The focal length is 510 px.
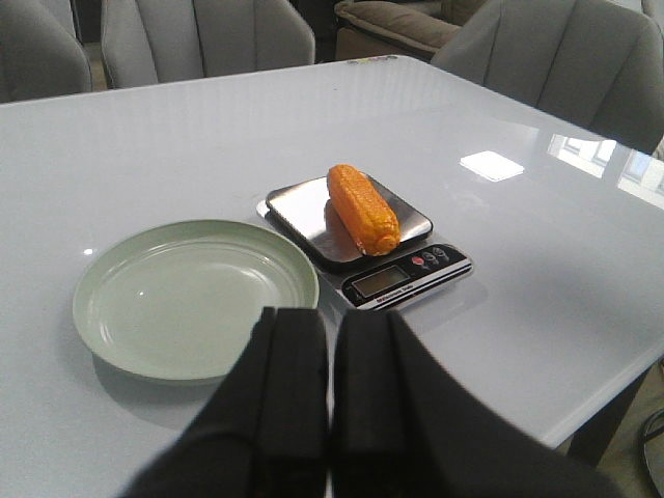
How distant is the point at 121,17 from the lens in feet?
3.388

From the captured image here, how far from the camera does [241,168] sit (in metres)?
0.664

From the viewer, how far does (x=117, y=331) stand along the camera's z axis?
0.406 meters

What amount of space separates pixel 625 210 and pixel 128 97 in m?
0.751

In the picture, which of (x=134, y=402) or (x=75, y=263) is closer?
(x=134, y=402)

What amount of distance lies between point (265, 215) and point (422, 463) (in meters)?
0.477

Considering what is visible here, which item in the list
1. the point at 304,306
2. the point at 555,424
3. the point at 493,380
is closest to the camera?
the point at 555,424

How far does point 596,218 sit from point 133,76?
0.897 m

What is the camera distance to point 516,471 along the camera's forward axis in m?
0.062

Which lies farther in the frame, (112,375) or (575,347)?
(575,347)

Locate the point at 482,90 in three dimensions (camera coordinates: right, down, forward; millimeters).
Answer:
(297, -267, 1011)

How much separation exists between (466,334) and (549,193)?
12.60 inches

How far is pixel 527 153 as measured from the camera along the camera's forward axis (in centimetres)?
78.4

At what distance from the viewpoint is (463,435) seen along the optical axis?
0.069 m

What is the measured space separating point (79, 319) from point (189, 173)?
28.6cm

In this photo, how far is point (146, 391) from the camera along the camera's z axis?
37.4 cm

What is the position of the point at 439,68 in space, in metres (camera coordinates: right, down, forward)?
(0.231, -0.340, 1.107)

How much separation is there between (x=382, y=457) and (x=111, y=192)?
585 mm

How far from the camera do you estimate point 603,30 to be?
100.4 cm

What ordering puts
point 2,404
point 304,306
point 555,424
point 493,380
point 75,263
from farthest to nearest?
point 75,263 > point 304,306 > point 493,380 > point 555,424 > point 2,404

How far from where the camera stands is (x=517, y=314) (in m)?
0.483

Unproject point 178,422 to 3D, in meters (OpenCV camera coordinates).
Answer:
(-0.107, 0.137, 0.356)

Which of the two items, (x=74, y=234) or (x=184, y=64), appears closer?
(x=74, y=234)
